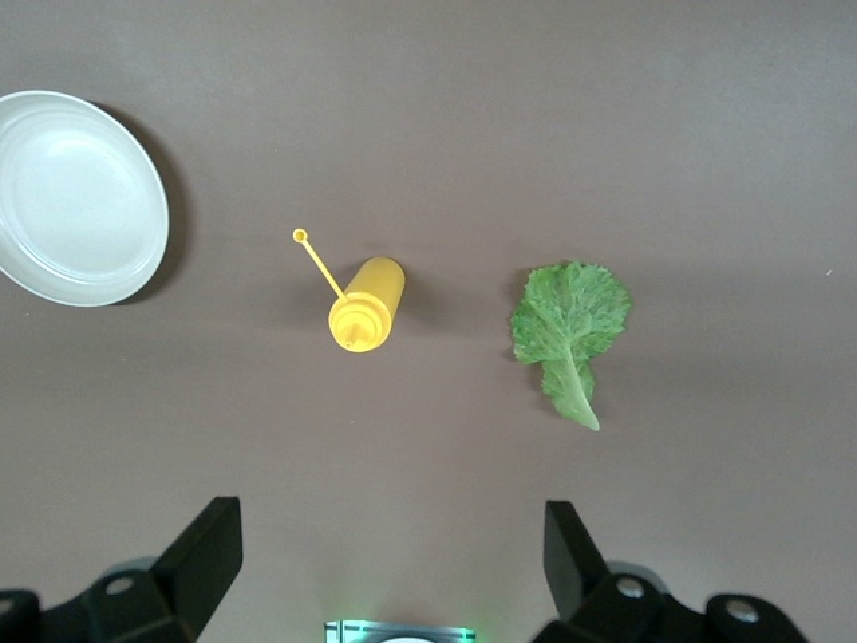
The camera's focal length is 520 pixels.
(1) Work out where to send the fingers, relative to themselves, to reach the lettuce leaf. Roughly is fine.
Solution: Move the gripper 0.15 m right, 0.03 m up and 0.35 m forward.
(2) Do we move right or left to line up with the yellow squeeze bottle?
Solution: left
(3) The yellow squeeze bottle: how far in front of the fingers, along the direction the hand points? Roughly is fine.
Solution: About 0.23 m along the axis.
